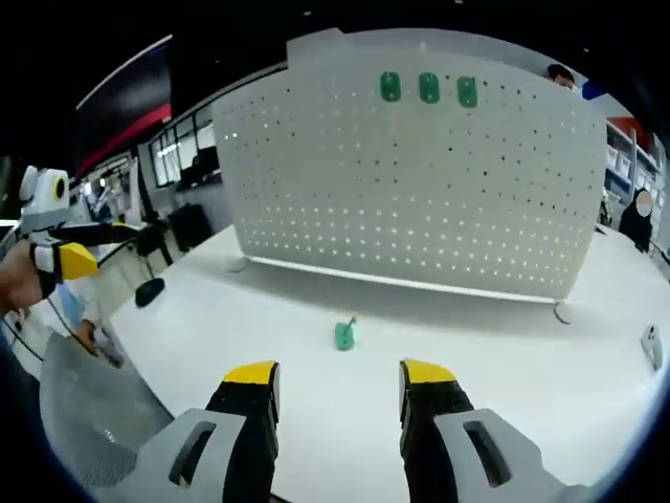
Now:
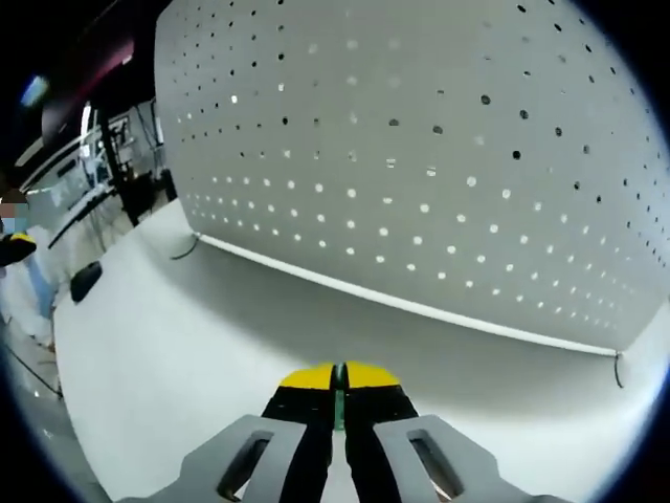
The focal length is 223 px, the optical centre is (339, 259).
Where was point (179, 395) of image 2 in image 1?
[261, 334]
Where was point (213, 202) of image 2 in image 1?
[266, 235]
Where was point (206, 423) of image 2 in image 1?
[280, 343]
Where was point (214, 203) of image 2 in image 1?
[267, 235]
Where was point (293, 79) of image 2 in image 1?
[319, 176]
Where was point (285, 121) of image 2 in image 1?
[316, 195]
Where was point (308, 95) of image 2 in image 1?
[326, 184]
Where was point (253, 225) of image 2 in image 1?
[296, 247]
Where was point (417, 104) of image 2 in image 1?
[370, 187]
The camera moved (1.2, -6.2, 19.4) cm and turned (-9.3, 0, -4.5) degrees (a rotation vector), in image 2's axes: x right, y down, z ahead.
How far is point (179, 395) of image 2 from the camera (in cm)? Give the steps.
In image 1: (261, 334)
Lens distortion: too large to triangulate
Depth by eye: about 12.4 cm
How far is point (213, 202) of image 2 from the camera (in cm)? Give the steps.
In image 1: (266, 235)
Lens distortion: too large to triangulate
Depth by eye: about 22.4 cm
